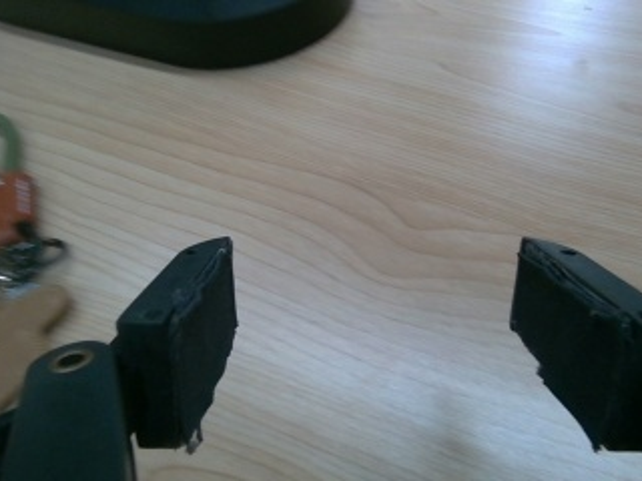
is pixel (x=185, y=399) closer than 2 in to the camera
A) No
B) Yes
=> A
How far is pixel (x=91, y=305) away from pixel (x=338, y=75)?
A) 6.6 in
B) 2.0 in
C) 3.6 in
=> A
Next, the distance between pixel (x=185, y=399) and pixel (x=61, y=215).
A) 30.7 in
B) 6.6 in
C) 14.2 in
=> B
